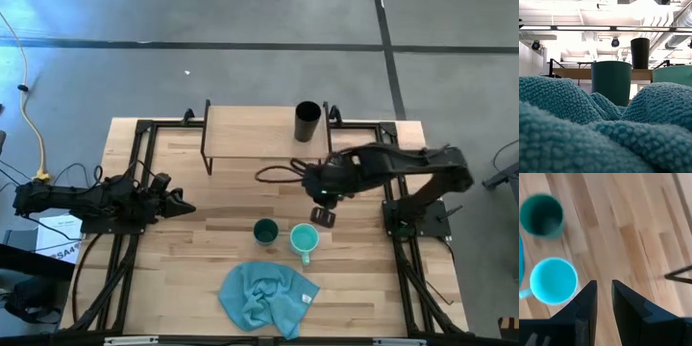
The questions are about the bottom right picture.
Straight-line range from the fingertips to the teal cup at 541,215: 30cm.
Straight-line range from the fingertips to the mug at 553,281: 27cm.
